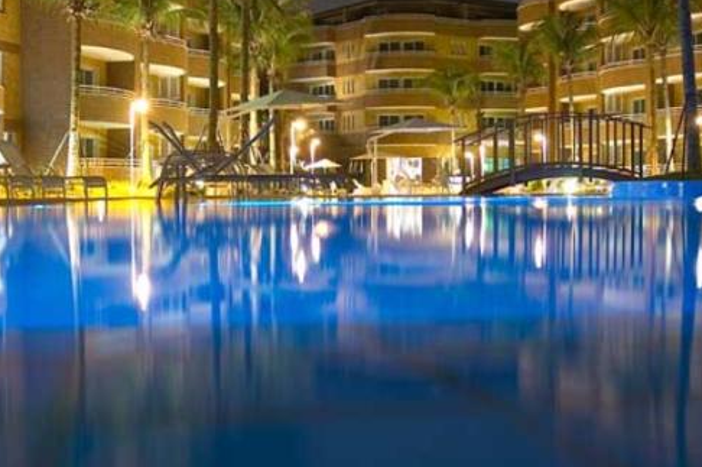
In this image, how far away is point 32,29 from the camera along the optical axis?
38664 millimetres

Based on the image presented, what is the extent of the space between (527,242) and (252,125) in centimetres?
2948

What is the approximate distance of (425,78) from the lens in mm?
79430

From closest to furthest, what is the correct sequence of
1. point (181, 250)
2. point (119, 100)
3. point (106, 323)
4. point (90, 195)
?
1. point (106, 323)
2. point (181, 250)
3. point (90, 195)
4. point (119, 100)

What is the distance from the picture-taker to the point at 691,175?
22.8m

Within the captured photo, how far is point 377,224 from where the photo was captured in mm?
10039

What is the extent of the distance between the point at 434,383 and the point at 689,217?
998cm

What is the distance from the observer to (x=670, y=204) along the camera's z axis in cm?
1774

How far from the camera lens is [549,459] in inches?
58.5

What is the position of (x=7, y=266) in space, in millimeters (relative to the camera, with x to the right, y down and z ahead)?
(-1457, 141, 4873)

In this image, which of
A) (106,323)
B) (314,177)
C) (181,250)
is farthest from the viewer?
(314,177)

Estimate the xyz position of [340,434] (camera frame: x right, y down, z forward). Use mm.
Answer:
(-16, 280, 1619)

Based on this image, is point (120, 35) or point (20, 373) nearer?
point (20, 373)

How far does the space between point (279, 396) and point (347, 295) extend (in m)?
1.81

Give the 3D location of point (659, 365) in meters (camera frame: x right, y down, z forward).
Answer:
(0.59, 0.25, 2.25)

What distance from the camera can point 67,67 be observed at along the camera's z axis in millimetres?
38707

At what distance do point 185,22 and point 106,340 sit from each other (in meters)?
49.1

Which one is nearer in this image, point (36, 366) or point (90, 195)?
point (36, 366)

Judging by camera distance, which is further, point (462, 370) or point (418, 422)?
point (462, 370)

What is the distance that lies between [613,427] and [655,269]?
321 centimetres

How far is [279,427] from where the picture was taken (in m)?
1.66

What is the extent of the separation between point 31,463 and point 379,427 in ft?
1.65

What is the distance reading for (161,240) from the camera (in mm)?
7318
